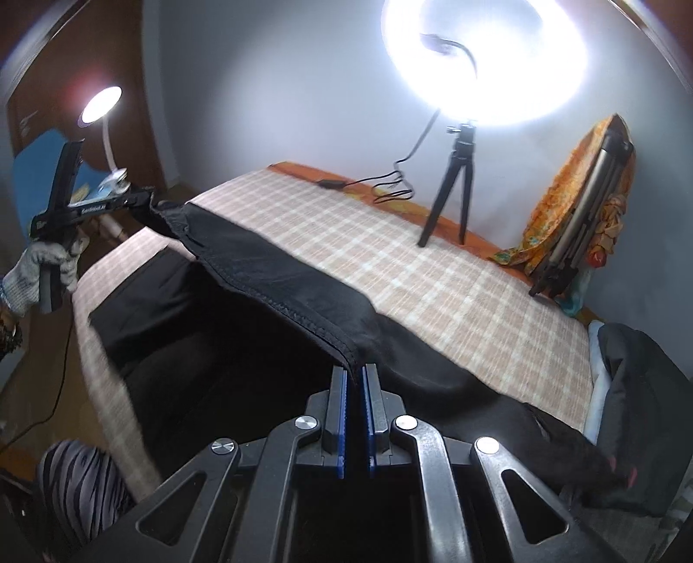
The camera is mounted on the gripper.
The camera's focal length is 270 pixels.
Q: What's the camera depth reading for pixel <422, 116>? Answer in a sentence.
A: I'd say 38 cm.
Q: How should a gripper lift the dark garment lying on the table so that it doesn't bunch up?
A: Pinch its edges and lift slowly.
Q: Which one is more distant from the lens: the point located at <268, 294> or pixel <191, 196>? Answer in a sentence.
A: I'd go with pixel <191, 196>.
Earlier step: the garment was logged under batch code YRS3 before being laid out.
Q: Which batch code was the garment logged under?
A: YRS3
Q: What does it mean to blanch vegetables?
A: Boil briefly, then cool in ice water.
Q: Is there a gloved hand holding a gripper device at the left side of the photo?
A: Yes, there is.
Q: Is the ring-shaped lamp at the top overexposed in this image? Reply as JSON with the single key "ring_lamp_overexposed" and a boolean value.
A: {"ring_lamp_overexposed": true}
